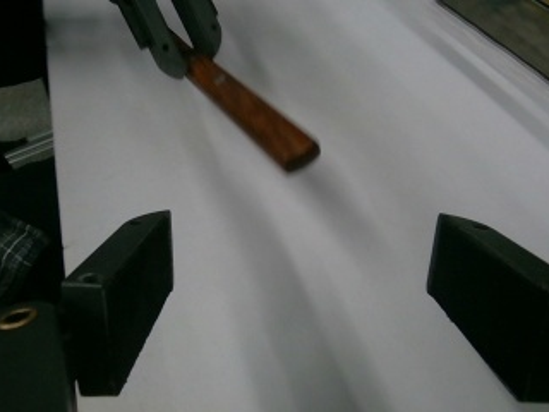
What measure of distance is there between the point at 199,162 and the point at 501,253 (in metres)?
0.157

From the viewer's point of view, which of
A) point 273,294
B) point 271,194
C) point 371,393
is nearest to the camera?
point 371,393

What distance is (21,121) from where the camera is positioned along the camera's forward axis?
3.811ft

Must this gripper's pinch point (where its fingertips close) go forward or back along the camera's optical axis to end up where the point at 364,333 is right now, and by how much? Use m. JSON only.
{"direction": "forward", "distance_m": 0.030}

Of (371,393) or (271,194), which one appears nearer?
(371,393)

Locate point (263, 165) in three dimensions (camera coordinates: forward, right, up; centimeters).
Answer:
(19.5, -0.6, 2.1)

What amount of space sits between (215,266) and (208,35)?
0.348 feet

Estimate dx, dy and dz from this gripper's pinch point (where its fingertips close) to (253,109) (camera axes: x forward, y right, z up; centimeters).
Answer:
(3.1, -1.4, 4.4)

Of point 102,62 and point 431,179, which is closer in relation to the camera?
point 431,179

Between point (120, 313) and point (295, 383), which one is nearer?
point (120, 313)

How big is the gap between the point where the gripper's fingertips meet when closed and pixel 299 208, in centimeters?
6.5

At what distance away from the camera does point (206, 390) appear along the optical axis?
14.0 cm

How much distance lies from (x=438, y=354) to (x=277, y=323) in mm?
60

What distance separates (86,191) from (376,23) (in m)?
0.209

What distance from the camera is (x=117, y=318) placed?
0.065 m

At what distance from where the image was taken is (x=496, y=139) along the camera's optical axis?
0.597ft

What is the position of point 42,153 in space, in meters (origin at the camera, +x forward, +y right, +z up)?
(1.037, -0.662, 0.149)

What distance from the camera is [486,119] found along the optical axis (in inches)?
7.46

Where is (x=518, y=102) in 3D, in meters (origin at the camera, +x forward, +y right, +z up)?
(0.192, 0.124, 0.053)

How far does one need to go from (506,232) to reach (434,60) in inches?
4.45

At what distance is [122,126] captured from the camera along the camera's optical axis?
0.754 feet

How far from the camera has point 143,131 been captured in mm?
224

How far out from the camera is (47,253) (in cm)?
25.3

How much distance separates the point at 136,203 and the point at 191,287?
0.060m

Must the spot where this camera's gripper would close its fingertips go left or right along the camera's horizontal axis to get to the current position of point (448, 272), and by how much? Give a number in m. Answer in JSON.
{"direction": "right", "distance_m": 0.037}

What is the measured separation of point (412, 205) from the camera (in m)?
0.170

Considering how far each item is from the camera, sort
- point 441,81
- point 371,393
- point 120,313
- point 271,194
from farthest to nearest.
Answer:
point 441,81
point 271,194
point 371,393
point 120,313
